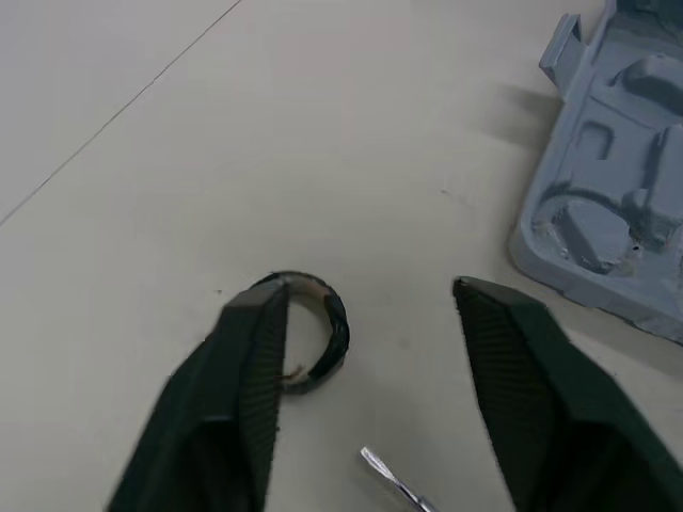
true distance the spot at pixel <548, 355> to the small black tape roll at <319, 331>: 8 centimetres.
farther from camera (the small black tape roll at <319, 331> vs the spot at pixel <597, 145>): The spot at pixel <597, 145>.
depth at the spot at pixel <624, 365>: 15 centimetres.
estimated 3D distance, the spot at pixel <544, 221> to the spot at pixel <612, 40>: 12 centimetres.
which farther the spot at pixel <548, 355> or the spot at pixel <612, 40>: The spot at pixel <612, 40>.
farther one between the spot at pixel <617, 126> and the spot at pixel <307, 275>: The spot at pixel <617, 126>.
the spot at pixel <544, 221> distance to camera: 16 centimetres.
